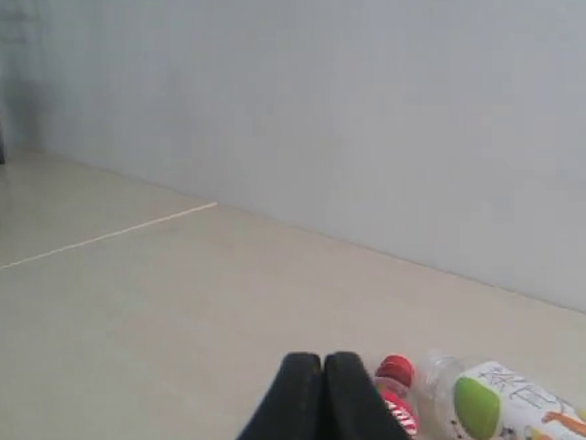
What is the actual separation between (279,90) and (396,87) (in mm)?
210

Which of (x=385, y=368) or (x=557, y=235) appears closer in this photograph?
(x=385, y=368)

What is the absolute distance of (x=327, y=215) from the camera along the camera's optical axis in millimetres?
988

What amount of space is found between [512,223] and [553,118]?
13.4 cm

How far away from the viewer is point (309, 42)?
0.918 m

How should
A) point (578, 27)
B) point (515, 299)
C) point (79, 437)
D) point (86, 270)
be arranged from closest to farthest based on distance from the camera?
1. point (79, 437)
2. point (578, 27)
3. point (515, 299)
4. point (86, 270)

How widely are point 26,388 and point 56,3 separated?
0.966m

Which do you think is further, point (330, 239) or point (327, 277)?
point (330, 239)

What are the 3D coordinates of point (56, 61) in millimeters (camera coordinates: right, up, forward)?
(-499, 337, 1428)

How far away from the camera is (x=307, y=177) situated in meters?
0.995

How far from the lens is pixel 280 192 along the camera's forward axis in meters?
1.046

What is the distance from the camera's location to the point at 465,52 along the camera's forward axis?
2.495 feet

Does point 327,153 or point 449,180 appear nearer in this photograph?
point 449,180

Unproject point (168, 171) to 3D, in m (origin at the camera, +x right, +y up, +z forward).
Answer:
(-0.232, 0.091, 1.244)

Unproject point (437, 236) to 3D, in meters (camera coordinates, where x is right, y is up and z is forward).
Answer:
(0.190, -0.022, 0.860)

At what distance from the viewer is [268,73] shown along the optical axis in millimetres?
989

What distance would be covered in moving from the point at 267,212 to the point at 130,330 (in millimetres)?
392

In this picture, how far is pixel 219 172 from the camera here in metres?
1.139

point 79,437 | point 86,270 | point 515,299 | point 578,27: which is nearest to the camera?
point 79,437

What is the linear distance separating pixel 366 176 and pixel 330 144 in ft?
0.245

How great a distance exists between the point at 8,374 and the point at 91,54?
824 millimetres

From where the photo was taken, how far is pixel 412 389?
24.10 inches

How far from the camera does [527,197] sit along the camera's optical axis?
754 millimetres
